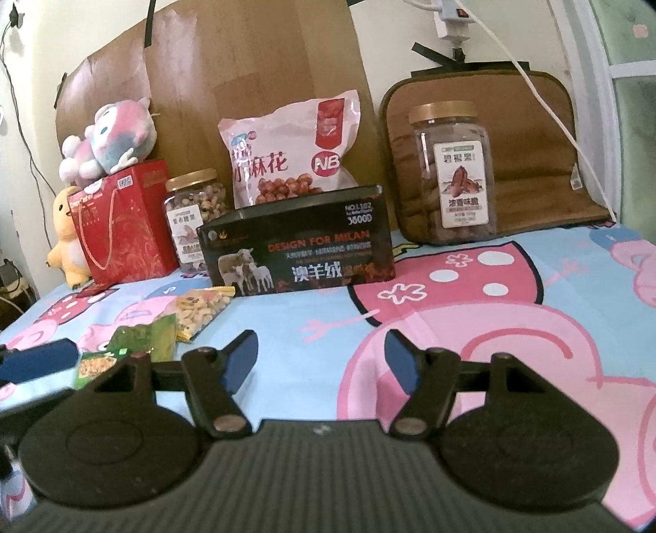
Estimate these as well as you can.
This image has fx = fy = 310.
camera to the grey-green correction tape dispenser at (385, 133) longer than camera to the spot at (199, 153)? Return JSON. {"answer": null}
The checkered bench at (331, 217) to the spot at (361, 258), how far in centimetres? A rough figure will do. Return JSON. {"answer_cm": null}
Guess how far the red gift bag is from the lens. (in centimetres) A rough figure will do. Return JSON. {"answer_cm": 44}
